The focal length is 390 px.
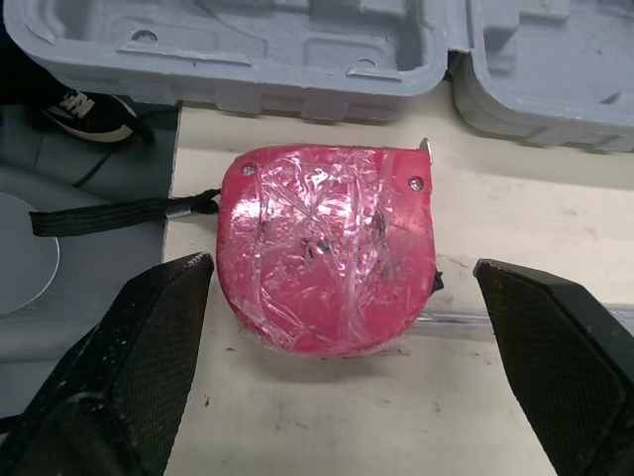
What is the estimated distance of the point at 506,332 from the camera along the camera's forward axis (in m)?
0.09

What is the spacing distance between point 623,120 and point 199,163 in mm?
130

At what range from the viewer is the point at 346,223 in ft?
0.31

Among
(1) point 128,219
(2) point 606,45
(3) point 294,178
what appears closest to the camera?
(3) point 294,178

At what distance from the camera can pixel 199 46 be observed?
12.3cm

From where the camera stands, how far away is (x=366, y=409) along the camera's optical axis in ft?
0.37

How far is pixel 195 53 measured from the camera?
10.2 centimetres

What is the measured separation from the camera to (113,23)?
120 mm

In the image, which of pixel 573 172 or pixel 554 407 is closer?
pixel 554 407

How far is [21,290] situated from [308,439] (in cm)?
15.7

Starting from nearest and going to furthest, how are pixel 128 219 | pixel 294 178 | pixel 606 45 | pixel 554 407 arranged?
pixel 554 407
pixel 294 178
pixel 128 219
pixel 606 45

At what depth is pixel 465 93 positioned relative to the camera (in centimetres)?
12.0

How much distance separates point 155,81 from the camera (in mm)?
104

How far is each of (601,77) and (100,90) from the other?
17.1 centimetres

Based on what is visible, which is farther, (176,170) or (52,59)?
(176,170)

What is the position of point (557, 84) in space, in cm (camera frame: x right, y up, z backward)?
(8.6, 5.7, -13.7)

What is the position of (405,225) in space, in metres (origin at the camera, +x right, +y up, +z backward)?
(0.022, 0.004, -0.096)

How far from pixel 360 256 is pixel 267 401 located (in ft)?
0.17

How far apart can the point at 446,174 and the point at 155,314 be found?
0.333 feet

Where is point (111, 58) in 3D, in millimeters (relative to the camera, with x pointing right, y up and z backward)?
(-54, 48, -99)

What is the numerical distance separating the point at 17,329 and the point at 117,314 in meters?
0.17

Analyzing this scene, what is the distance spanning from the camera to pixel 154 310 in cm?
6.8

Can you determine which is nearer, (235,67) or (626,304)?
(235,67)
